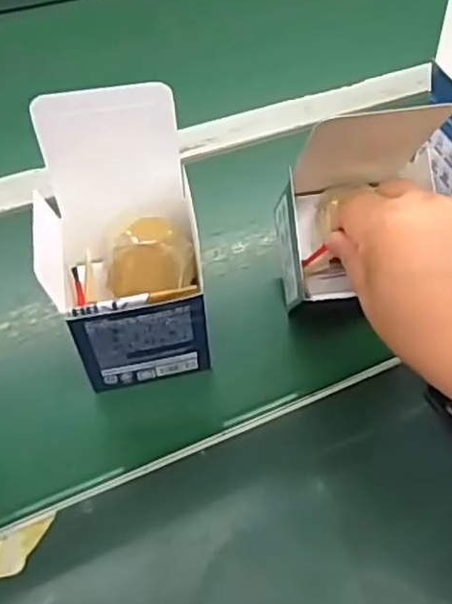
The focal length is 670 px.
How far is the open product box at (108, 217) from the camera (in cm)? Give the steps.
Edge pixels: (96, 89), (132, 385)
True size ≈ 18.8 cm
Size in pixels = sqrt((132 - 96)^2 + (385 - 89)^2) = 298 px
Depth = focal length * true size / size in pixels = 670 * 18.8 / 298 = 42.3 cm
